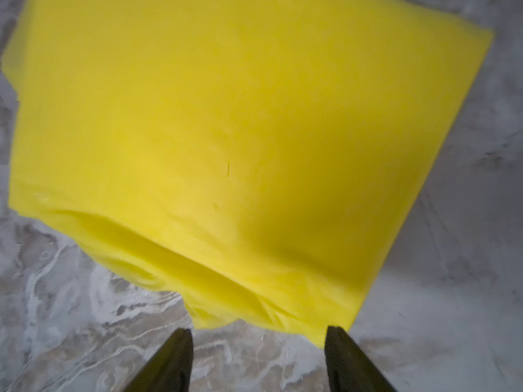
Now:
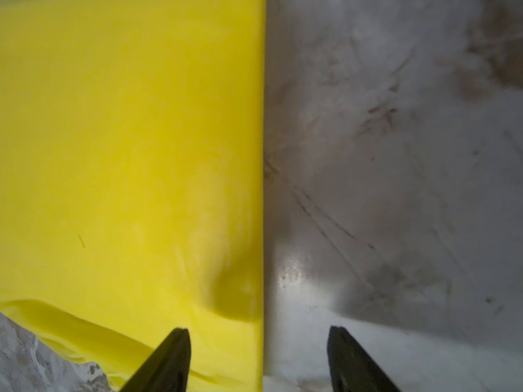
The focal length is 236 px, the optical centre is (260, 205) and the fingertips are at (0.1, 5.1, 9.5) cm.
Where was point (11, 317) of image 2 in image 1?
[57, 227]
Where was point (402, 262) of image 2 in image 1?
[472, 257]
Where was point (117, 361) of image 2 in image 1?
[212, 293]
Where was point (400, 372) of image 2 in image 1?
[443, 337]
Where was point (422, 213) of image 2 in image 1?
[495, 227]
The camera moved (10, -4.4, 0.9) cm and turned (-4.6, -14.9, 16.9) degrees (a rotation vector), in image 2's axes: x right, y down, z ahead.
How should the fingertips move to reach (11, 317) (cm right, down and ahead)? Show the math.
Same point in image 1: (57, 227)
Lens distortion: small
With the camera's turn undone = (57, 227) rotated by (4.6, 14.9, -16.9) degrees = (156, 247)
Parallax in x = 156 - 11 = 145 px
Pixels from centre = 156 - 260 = -104 px
Depth = (focal length * move right - pixels from centre * move ahead) / parallax = (236 * 10 - (-104) * 0.9) / 145 = (2360 - (-93.6)) / 145 = 2453.6 / 145 = 16.9 cm
Right of the camera ≈ -17.9 cm
Down from the camera ≈ 7.5 cm
Offset = (right, down, depth) - fingertips = (-17.9, 7.5, 16.9) - (0.1, 5.1, 9.5) = (-18.0, 2.4, 7.4) cm
Would closing now pinch that exact spot? no
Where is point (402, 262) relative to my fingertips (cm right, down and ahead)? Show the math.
Same point in image 1: (472, 257)
Lens distortion: small
With the camera's turn undone = (472, 257) rotated by (4.6, 14.9, -16.9) degrees = (625, 155)
Parallax in x = 625 - 402 = 223 px
Pixels from centre = 625 - 260 = 365 px
Depth = (focal length * move right - pixels from centre * move ahead) / parallax = (236 * 10 - 365 * 0.9) / 223 = (2360 - 328.5) / 223 = 2031.5 / 223 = 9.1 cm
Right of the camera = (x - centre x) * depth / focal length = (402 - 260) * 9.1 / 236 = 5.5 cm
Down from the camera = (y - centre y) * depth / focal length = (262 - 205) * 9.1 / 236 = 2.2 cm
Offset = (right, down, depth) - fingertips = (5.5, 2.2, 9.1) - (0.1, 5.1, 9.5) = (5.4, -2.9, -0.4) cm
Would closing now pinch that exact spot? no
